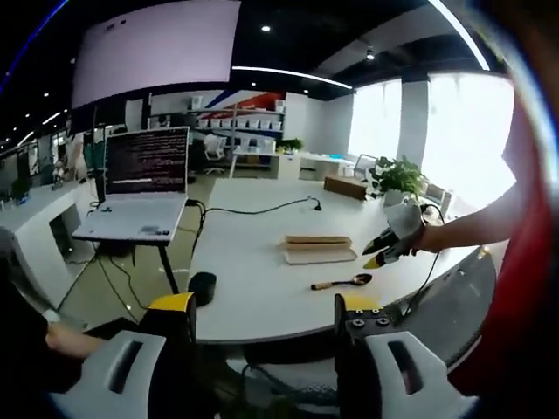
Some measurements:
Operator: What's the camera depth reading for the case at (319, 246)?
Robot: approx. 58.8cm
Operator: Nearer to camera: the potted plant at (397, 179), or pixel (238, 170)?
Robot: the potted plant at (397, 179)
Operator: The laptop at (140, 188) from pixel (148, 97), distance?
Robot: approx. 33.4cm
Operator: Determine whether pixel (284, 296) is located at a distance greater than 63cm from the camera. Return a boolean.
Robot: false
